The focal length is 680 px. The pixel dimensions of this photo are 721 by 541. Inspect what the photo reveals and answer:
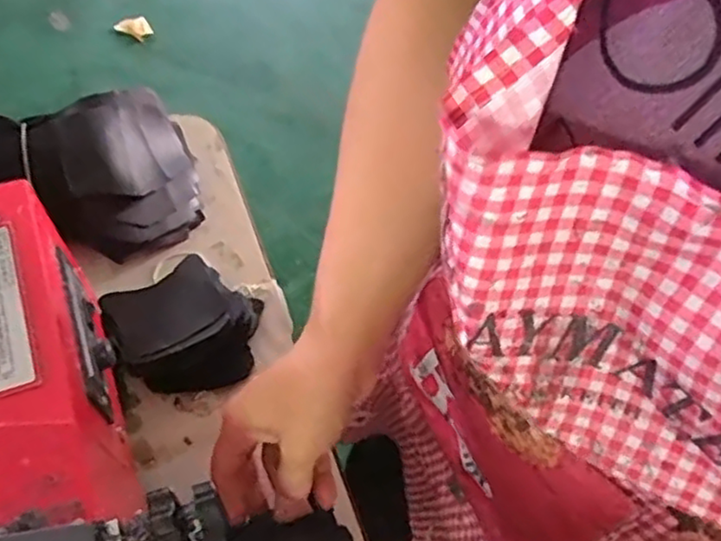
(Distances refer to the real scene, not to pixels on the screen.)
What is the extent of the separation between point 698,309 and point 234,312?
1.232ft

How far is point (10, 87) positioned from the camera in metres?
1.500

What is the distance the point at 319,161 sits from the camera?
1523mm

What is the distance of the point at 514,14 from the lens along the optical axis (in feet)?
0.729

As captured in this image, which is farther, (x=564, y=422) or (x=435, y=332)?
(x=435, y=332)

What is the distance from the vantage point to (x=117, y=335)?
506 mm

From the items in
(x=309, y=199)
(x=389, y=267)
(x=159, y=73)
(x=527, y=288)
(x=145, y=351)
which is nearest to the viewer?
(x=527, y=288)

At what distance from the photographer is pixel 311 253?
1.409 m

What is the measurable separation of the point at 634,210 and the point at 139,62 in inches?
65.46

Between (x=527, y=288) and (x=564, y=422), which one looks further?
(x=564, y=422)

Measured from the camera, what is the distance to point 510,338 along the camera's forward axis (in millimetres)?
246

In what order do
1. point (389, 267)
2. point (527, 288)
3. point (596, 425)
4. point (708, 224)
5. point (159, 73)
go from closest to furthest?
point (708, 224) < point (527, 288) < point (596, 425) < point (389, 267) < point (159, 73)

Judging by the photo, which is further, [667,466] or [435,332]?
[435,332]

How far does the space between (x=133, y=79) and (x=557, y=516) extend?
5.081 ft

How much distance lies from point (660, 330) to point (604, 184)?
52 mm

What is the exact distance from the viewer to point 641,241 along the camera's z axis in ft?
0.708

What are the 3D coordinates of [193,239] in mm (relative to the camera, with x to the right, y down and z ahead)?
(-149, -28, 597)

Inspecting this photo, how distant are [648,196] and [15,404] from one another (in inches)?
11.56

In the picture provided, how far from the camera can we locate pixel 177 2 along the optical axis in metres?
1.708

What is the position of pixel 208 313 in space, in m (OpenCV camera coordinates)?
(-0.119, 0.034, 0.522)

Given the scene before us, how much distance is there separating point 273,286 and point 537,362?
356mm

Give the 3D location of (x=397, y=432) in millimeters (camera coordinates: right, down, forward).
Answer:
(35, 155, 646)

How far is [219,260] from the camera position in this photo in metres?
0.592
